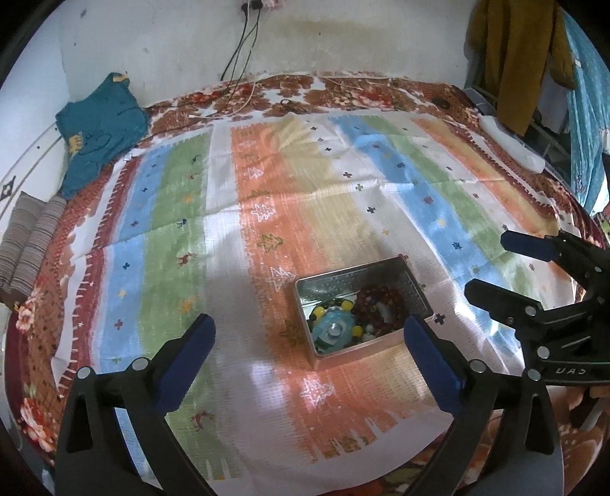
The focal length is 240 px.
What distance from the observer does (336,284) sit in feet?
0.938

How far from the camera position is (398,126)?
679mm

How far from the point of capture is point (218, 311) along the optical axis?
28.5cm

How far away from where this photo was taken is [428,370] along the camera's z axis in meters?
0.079

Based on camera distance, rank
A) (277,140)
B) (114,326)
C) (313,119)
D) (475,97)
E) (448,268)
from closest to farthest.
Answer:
(114,326), (448,268), (277,140), (313,119), (475,97)

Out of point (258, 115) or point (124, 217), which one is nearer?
point (124, 217)

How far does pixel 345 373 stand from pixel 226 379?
13.9 cm

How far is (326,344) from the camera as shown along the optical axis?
0.265 metres

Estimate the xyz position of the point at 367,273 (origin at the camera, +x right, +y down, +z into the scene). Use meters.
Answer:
(0.074, 0.027, 0.288)

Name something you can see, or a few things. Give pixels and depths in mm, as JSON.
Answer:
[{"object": "striped cloth", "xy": [266, 198], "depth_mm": 418}]

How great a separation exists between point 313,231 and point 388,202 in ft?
0.523

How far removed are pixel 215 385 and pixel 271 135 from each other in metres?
0.592

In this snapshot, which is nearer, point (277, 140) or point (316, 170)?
point (316, 170)

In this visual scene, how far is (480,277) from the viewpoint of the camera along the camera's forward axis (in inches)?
13.12

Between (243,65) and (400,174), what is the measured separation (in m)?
0.835

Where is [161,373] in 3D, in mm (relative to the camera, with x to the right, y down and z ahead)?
(-53, 44, 64)

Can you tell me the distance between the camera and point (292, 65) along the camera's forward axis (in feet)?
2.614

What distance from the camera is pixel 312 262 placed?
1.152 feet
